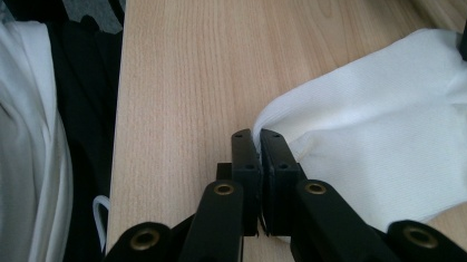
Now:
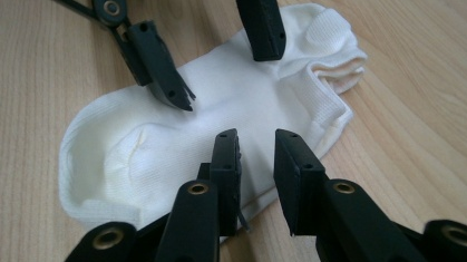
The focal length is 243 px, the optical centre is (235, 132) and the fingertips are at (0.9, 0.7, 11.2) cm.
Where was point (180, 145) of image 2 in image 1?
[346, 155]
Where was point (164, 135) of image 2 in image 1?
[332, 144]
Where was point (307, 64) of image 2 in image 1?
out of view
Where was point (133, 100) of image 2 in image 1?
[308, 105]
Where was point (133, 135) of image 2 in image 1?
[304, 139]
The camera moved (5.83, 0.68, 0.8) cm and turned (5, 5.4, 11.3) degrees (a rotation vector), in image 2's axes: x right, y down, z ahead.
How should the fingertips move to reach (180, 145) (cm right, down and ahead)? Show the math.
Same point in image 1: (346, 155)
Lens distortion: small
With the camera's turn undone = (346, 155) rotated by (-5, -5.4, -11.3) degrees = (325, 156)
Disparity in x = 325 - 180 = 145 px
Pixels from centre = 325 - 235 = 90 px
Depth = (focal length * move right - pixels from centre * move ahead) / disparity = (243 * 5.83 - 90 * 0.8) / 145 = (1416.69 - 72) / 145 = 1344.69 / 145 = 9.3 cm
Right of the camera = (x - centre x) * depth / focal length = (180 - 235) * 9.3 / 243 = -2.1 cm
Down from the camera = (y - centre y) * depth / focal length = (145 - 132) * 9.3 / 243 = 0.5 cm
Offset = (right, down, depth) - fingertips = (-2.1, 0.5, 9.3) - (0.9, 0.7, 11.2) = (-3.0, -0.2, -1.9) cm
Is that point where the fingertips would close? maybe
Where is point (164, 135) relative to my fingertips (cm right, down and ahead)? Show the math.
Same point in image 1: (332, 144)
Lens distortion: small
With the camera's turn undone = (332, 144) rotated by (-5, -5.4, -11.3) degrees = (309, 148)
Disparity in x = 309 - 164 = 145 px
Pixels from centre = 309 - 235 = 74 px
Depth = (focal length * move right - pixels from centre * move ahead) / disparity = (243 * 5.83 - 74 * 0.8) / 145 = (1416.69 - 59.2) / 145 = 1357.49 / 145 = 9.4 cm
Right of the camera = (x - centre x) * depth / focal length = (164 - 235) * 9.4 / 243 = -2.7 cm
Down from the camera = (y - centre y) * depth / focal length = (135 - 132) * 9.4 / 243 = 0.1 cm
Offset = (right, down, depth) - fingertips = (-2.7, 0.1, 9.4) - (0.9, 0.7, 11.2) = (-3.6, -0.6, -1.8) cm
Is that point where the fingertips would close? maybe
